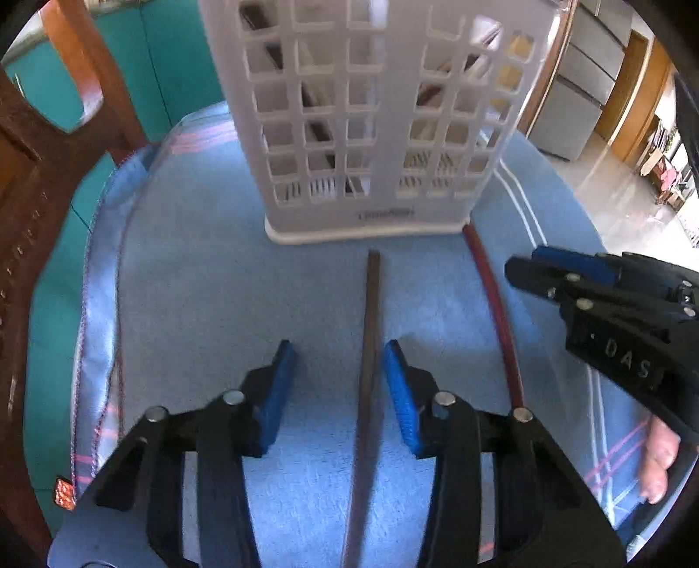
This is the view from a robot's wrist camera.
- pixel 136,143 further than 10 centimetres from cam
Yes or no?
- yes
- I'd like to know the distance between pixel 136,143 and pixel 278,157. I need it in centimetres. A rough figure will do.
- approximately 20 centimetres
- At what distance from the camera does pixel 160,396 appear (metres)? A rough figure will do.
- approximately 0.10 metres
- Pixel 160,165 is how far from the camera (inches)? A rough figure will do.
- approximately 7 inches
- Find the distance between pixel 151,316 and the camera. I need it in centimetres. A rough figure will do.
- approximately 12 centimetres
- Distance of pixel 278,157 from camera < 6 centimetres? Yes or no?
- no
